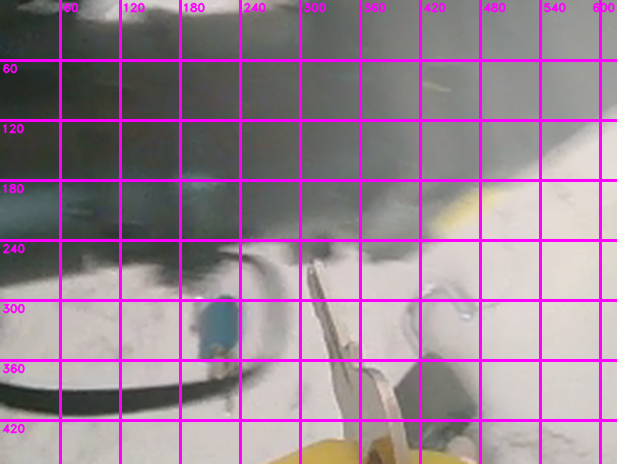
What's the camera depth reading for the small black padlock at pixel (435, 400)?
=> 32.1 cm
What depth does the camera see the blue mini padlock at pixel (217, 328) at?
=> 47.1 cm
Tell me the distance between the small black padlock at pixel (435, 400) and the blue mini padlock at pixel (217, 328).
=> 17.3 cm
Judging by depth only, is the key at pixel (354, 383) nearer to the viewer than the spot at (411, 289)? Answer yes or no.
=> Yes
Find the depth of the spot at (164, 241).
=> 19.4 cm
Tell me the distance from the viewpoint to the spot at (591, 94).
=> 18.2 cm
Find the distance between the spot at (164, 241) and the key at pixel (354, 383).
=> 9.9 cm
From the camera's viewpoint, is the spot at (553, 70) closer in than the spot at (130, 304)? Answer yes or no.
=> Yes
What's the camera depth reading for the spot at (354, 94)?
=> 19.2 cm
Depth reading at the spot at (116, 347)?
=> 57.8 cm
